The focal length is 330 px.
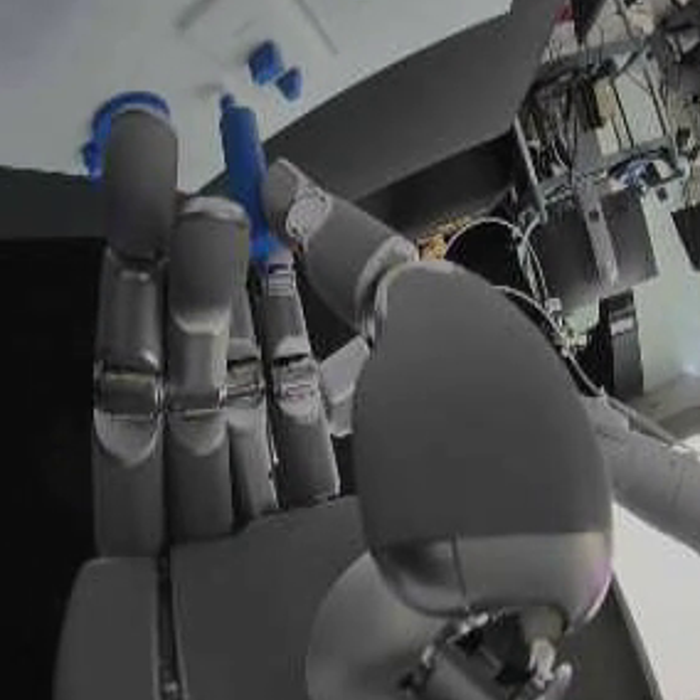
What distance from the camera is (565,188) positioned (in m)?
1.12

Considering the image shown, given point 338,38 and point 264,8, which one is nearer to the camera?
point 264,8

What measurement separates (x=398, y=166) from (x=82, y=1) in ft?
1.96

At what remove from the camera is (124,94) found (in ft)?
0.56

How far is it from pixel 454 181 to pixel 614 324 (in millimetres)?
2621

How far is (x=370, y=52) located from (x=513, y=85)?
0.946 feet

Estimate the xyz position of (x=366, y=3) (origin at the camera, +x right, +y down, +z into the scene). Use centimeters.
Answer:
(1.3, -19.9, 18.6)

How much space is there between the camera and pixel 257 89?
0.24 metres

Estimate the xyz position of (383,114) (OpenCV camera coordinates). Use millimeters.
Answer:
(45, -245, 387)

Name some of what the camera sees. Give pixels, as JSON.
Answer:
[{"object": "blue pin", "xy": [242, 168]}]

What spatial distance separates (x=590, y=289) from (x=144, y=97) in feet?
4.80

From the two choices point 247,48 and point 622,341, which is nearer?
point 247,48

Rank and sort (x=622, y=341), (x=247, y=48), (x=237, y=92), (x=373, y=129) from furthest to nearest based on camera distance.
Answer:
(x=622, y=341) → (x=373, y=129) → (x=237, y=92) → (x=247, y=48)

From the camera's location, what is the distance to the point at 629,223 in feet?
3.33

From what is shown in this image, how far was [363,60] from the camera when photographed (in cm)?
25.6

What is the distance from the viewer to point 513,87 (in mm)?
401

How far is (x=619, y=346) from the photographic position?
273.7 cm

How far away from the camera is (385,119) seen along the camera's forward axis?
40.1 centimetres
